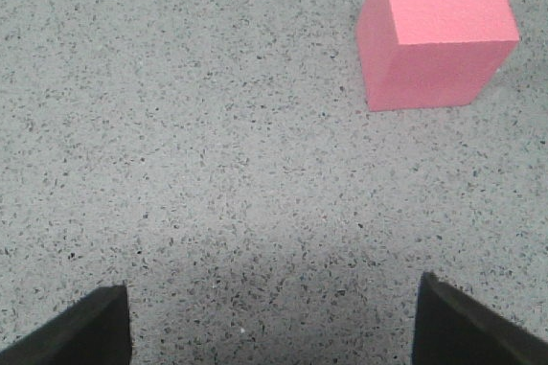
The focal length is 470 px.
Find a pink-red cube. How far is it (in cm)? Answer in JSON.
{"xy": [430, 50], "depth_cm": 22.5}
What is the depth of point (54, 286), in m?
0.231
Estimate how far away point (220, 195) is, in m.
0.250
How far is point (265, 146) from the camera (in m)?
0.261
